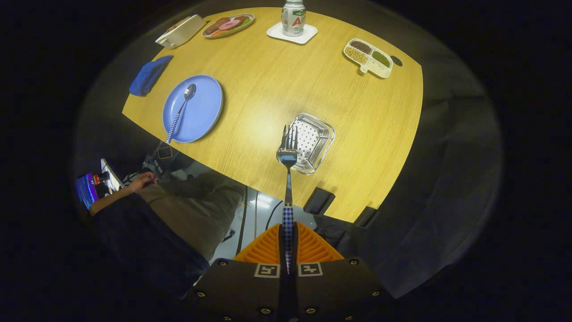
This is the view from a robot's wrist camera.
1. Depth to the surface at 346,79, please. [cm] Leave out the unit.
29.5
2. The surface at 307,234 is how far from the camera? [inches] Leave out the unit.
4.5
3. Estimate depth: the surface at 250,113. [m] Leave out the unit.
0.318
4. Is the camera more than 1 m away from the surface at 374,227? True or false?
false
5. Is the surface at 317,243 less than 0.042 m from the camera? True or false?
false
